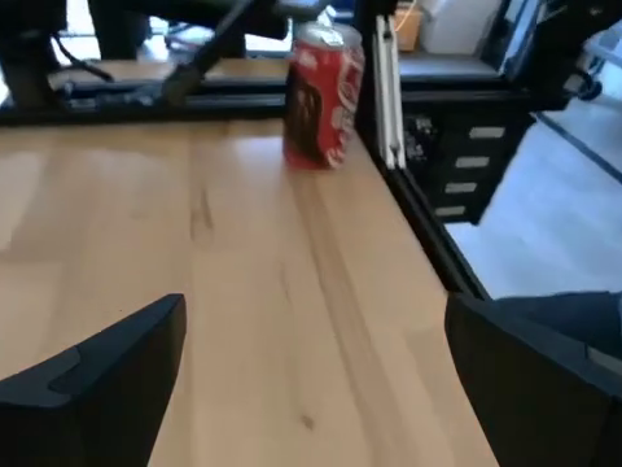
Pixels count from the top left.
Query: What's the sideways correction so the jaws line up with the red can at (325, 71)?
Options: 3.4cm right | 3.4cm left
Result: 3.4cm right
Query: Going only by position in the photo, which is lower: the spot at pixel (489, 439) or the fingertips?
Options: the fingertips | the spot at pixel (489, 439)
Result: the spot at pixel (489, 439)
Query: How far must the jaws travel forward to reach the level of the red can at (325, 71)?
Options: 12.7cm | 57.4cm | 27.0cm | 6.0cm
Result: 27.0cm
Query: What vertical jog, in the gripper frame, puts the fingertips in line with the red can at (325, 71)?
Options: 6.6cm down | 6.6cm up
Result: 6.6cm up
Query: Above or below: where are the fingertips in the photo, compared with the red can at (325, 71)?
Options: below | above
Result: below
